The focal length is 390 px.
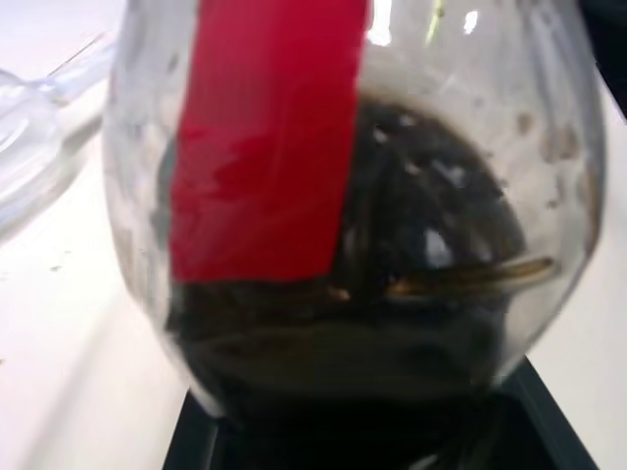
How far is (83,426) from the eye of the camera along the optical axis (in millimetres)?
131

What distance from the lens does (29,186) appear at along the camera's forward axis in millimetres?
202

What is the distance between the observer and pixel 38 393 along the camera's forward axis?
139 millimetres

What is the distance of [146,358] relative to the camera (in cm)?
14.6

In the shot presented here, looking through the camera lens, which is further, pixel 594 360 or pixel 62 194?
pixel 62 194

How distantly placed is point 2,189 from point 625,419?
10.95 inches

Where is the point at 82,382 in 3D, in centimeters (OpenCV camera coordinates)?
(-8.5, 5.4, 14.1)

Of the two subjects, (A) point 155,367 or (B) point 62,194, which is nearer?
(A) point 155,367

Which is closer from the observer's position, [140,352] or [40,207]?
[140,352]

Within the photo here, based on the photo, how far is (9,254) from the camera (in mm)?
183

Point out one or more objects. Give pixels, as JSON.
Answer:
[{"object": "dark drink", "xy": [392, 324]}]

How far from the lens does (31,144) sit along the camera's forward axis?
19.7 cm

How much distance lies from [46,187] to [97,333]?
108 millimetres

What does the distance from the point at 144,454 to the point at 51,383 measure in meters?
0.05

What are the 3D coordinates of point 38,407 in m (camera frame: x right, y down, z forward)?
(-0.098, 0.061, 0.136)

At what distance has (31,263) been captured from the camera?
17.8 centimetres

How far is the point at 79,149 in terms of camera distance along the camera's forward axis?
9.30 inches
